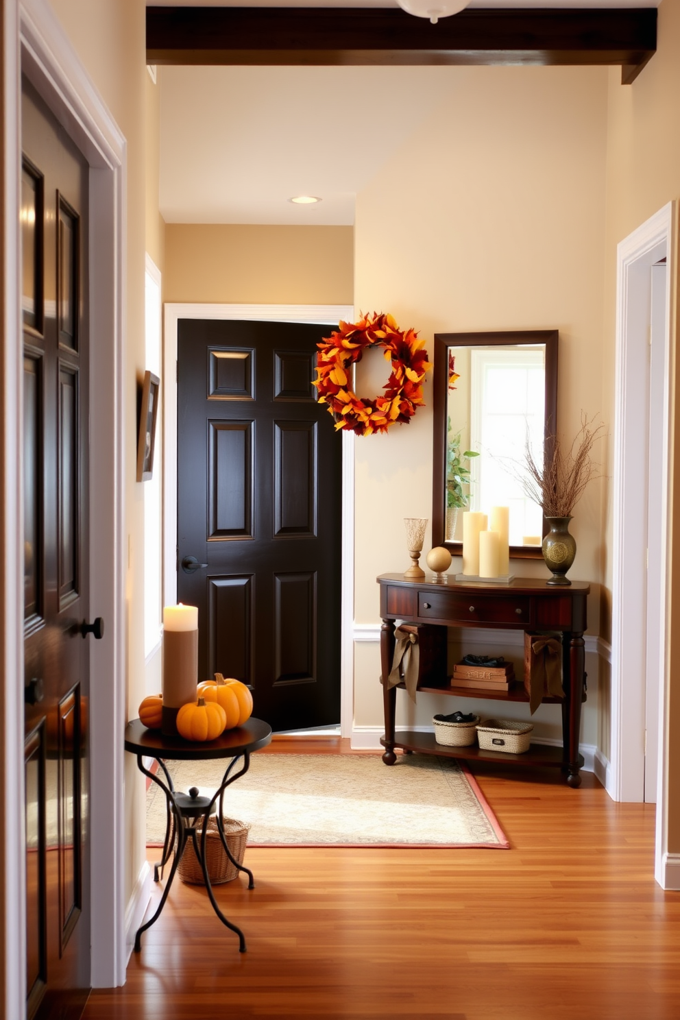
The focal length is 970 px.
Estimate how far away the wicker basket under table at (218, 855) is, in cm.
318.8
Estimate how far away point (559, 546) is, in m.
4.262
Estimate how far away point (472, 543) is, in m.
4.426
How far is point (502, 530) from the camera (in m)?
4.398
